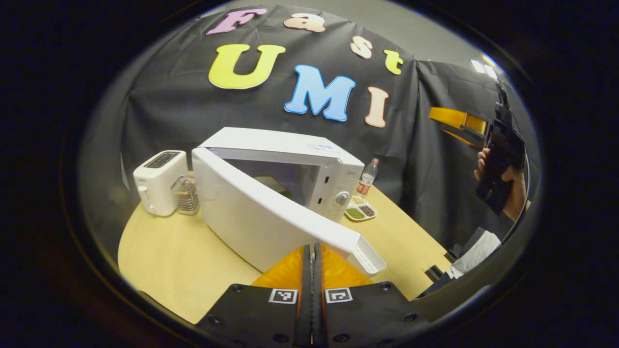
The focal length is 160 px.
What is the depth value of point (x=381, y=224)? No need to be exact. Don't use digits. fifty-eight centimetres
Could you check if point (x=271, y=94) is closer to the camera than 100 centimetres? yes
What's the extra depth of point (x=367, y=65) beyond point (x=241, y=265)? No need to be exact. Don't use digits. thirty-five centimetres
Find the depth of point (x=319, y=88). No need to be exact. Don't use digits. sixty-seven centimetres
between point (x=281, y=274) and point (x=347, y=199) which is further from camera point (x=347, y=199)
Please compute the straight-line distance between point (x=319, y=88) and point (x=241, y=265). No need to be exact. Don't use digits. eighty-eight centimetres
